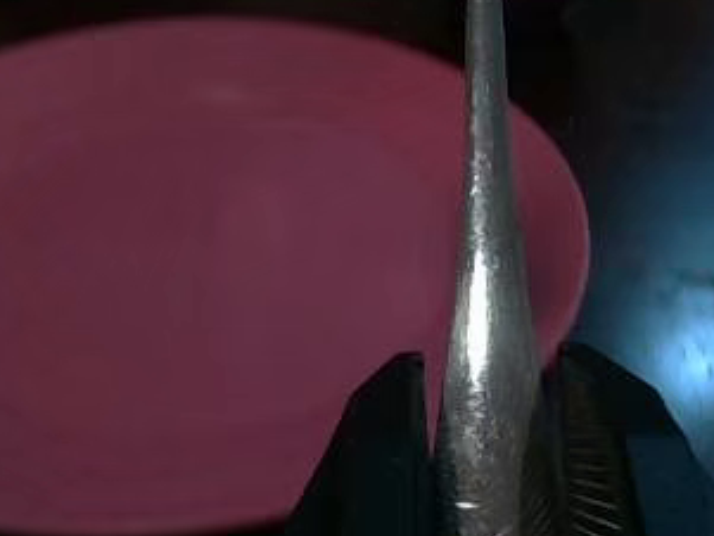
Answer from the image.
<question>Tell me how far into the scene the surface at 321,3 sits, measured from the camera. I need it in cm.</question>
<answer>38.7 centimeters</answer>
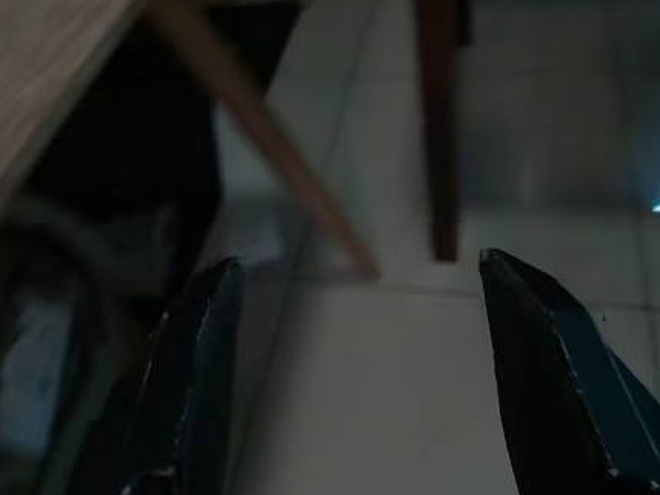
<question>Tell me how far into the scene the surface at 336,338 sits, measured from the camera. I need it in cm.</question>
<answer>94.1 centimeters</answer>
